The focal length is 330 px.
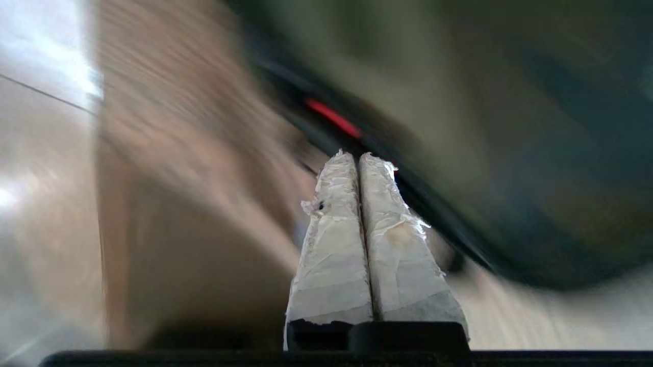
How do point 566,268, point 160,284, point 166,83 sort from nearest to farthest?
point 566,268 → point 166,83 → point 160,284

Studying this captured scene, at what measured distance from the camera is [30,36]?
46.1 cm

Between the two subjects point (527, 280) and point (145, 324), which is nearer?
point (527, 280)

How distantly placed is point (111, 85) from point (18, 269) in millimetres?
505

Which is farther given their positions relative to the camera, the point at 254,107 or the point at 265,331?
the point at 265,331

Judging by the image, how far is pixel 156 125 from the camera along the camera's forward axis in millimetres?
448

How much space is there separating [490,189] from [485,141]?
0.164ft

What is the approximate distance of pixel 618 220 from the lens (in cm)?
29.9

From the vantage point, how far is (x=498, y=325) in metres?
0.381

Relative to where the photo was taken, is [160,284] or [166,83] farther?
[160,284]

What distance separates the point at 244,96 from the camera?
393 mm

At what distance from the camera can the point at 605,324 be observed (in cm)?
34.3

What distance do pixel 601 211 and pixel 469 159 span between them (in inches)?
4.94

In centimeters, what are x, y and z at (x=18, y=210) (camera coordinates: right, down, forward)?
(-56.0, 4.5, 59.5)

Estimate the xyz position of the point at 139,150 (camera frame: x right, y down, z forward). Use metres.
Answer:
(-0.271, -0.050, 0.471)

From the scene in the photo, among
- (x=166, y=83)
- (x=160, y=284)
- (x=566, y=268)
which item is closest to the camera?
(x=566, y=268)

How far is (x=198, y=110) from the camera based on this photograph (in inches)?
16.52

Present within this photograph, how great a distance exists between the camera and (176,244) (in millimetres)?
512

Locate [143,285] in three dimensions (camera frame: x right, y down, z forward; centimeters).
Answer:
(-32.1, 17.4, 57.3)

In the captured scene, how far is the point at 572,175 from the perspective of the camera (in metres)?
0.296

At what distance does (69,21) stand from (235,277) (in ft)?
1.351

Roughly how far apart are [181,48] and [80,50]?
164 millimetres
